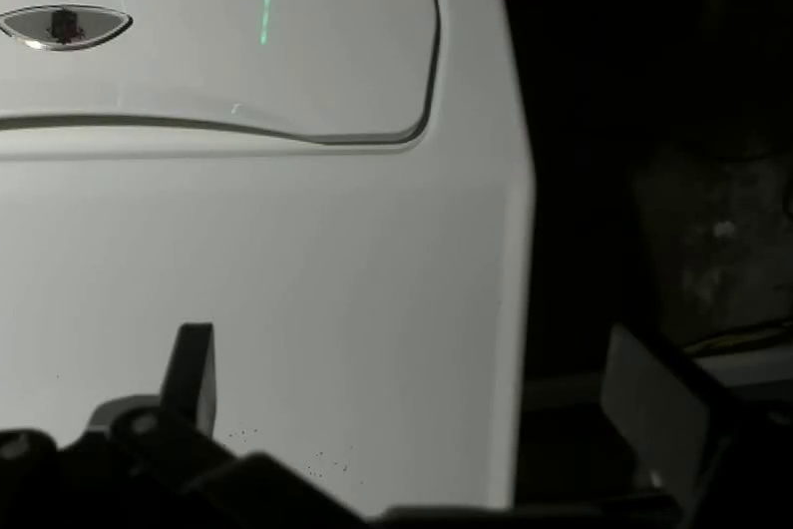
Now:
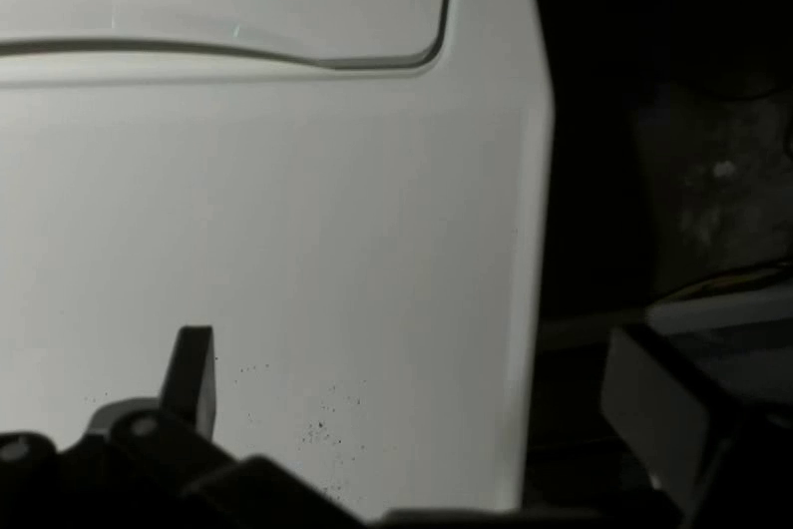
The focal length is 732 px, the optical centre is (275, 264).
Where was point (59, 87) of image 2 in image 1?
[62, 159]
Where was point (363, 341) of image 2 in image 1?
[353, 406]
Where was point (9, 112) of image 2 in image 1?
[14, 182]
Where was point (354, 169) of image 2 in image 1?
[344, 239]
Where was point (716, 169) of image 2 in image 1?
[716, 228]
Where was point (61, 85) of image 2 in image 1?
[64, 157]
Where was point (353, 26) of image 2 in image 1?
[344, 104]
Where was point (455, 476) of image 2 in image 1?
out of view
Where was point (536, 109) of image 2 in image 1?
[519, 184]
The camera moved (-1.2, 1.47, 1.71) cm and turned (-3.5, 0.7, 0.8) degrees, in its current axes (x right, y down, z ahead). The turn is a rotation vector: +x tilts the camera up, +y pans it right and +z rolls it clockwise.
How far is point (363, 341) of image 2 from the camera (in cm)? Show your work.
In image 1: (353, 406)
Lens distortion: small
Without the rotation = (353, 406) rotated by (3.5, -0.7, -0.8) degrees = (345, 359)
Disparity in x = 345 - 363 = -18 px
Pixels from centre = 345 - 275 = 70 px
Depth = (focal length * move right - pixels from centre * move ahead) / disparity = (732 * (-1.2) - 70 * 1.71) / (-18) = (-878.4 - 119.7) / (-18) = -998.1 / (-18) = 55.5 cm
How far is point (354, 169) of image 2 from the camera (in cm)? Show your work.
In image 1: (344, 239)
Lens distortion: small
Without the rotation = (344, 239) rotated by (3.5, -0.7, -0.8) degrees = (335, 193)
Disparity in y = 193 - 169 = 24 px
Pixels from centre = 193 - 264 = -71 px
Depth = (focal length * move down - pixels from centre * move ahead) / disparity = (732 * 1.47 - (-71) * 1.71) / 24 = (1076.04 - (-121.41)) / 24 = 1197.45 / 24 = 49.9 cm
